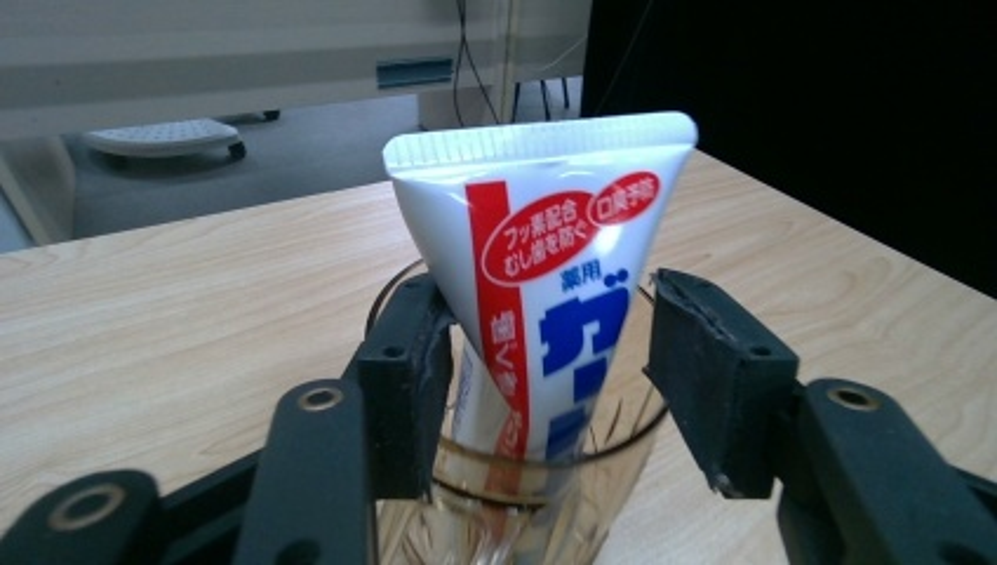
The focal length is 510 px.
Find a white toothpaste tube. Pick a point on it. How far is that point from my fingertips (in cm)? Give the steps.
Where the fingertips would meet: at (542, 316), depth ≈ 11.4 cm
White toothpaste tube: at (534, 198), depth ≈ 7.1 cm
Ahead = object depth - fingertip depth = 7.1 - 11.4 = -4.3 cm
Right of the fingertips ≈ -0.5 cm
Down from the fingertips ≈ -1.9 cm
Straight-line distance = sqrt(ahead^2 + right^2 + down^2) = sqrt((-4.3)^2 + (-0.5)^2 + (-1.9)^2) = 4.7 cm
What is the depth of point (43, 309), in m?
0.257
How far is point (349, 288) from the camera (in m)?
0.287
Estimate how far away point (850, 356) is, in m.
0.273
